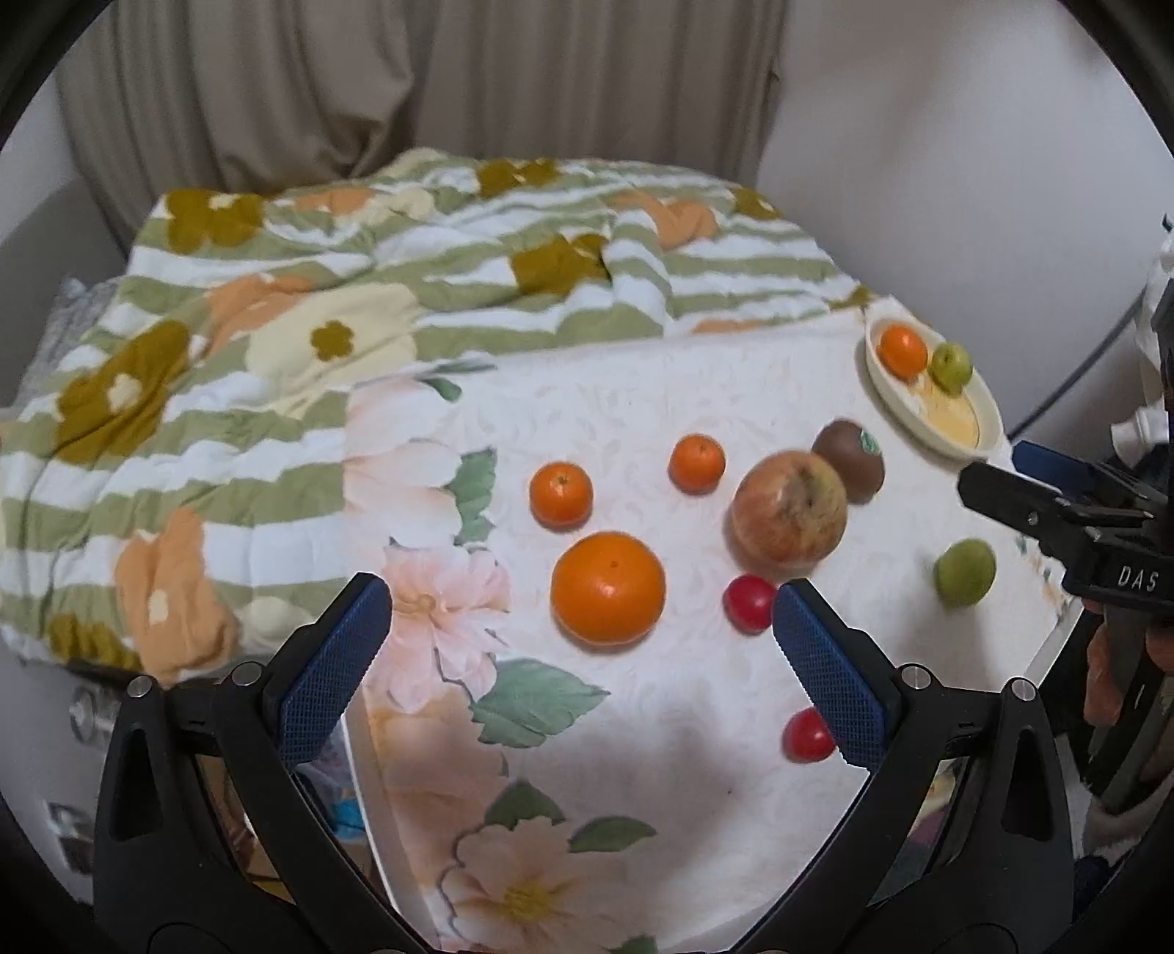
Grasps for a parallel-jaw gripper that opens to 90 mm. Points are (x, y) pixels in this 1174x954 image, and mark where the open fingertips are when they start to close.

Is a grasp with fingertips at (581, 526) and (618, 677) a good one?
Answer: Yes

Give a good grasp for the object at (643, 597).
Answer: [[538, 566], [674, 628]]

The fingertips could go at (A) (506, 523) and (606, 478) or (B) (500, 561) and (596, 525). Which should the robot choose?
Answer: A

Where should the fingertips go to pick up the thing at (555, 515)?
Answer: [[513, 498], [609, 509]]

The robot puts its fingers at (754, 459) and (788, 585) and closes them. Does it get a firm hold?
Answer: Yes

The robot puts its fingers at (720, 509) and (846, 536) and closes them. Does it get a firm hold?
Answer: Yes

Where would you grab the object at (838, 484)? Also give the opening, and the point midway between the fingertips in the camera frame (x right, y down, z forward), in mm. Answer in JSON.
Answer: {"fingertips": [[737, 466], [836, 568]], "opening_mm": 90, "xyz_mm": [122, 41, 252]}

